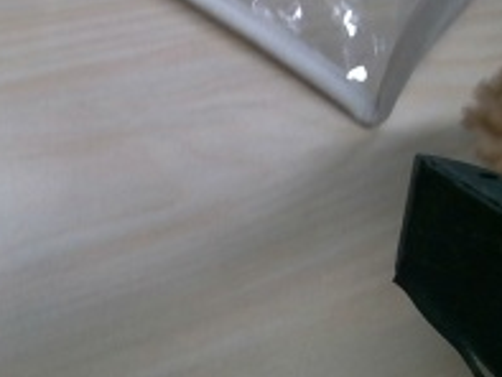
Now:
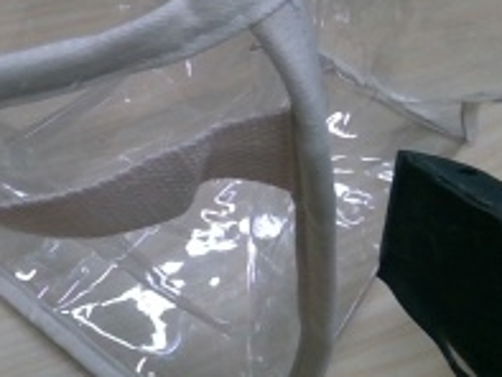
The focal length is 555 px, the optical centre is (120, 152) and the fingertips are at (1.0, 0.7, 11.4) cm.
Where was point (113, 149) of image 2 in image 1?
out of view
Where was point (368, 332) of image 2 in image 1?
[497, 6]
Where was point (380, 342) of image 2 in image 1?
out of view
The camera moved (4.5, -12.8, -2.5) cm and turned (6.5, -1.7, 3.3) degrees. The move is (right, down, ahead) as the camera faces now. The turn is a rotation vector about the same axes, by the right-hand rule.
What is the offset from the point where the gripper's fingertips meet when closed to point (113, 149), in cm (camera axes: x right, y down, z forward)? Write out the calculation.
In image 1: out of view, so can't triangulate
Depth ≈ 32.0 cm
Right of the camera = (x − centre x) × depth / focal length = (113 − 120) × 32.0 / 555 = -0.4 cm
Down from the camera = (y − centre y) × depth / focal length = (149 − 152) × 32.0 / 555 = -0.2 cm
From the fingertips = (right, down, depth) − fingertips = (-0.4, -0.2, 32.0) − (1.0, 0.7, 11.4) = (-1.4, -0.9, 20.6) cm
Would the fingertips close on that exact spot? no
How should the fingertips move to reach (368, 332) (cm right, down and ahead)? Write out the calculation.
In image 1: (497, 6)
Lens distortion: small
Corrected for the turn = (497, 6) rotated by (-6.5, 1.7, -3.3) degrees = (504, 48)
Shift in y = 48 − 332 = -284 px
Pixels from centre = 48 − 152 = -104 px
Depth = (focal length × move down − pixels from centre × move ahead) / shift = (555 × (-12.8) − (-104) × (-2.5)) / (-284) = (-7104 − 260) / (-284) = -7364 / (-284) = 25.9 cm
Right of the camera ≈ 11.7 cm
Down from the camera ≈ 8.5 cm
From the fingertips = (right, down, depth) − fingertips = (11.7, 8.5, 25.9) − (1.0, 0.7, 11.4) = (10.7, 7.8, 14.5) cm
Would the fingertips close on that exact spot? no
